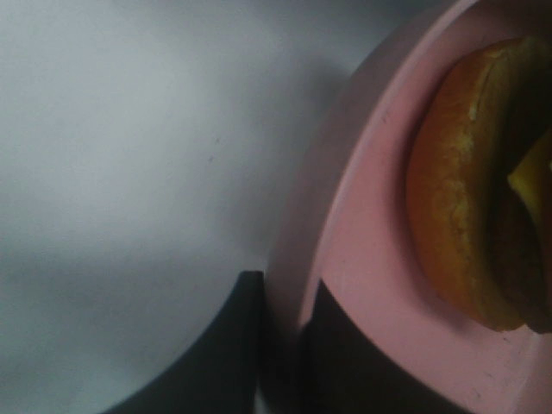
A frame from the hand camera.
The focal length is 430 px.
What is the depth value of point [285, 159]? It's about 25.2 centimetres away.
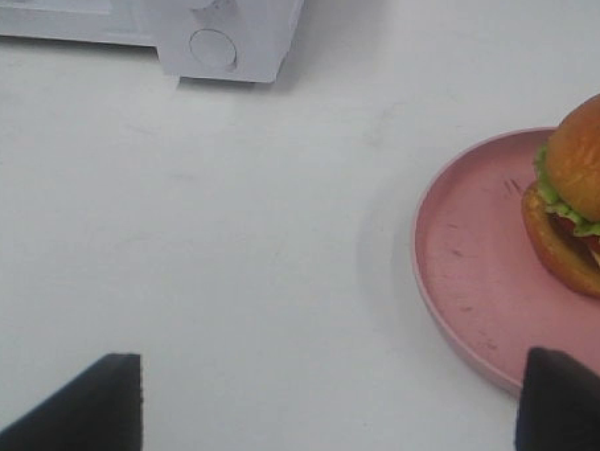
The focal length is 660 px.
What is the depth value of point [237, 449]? It's about 35.9 centimetres away.
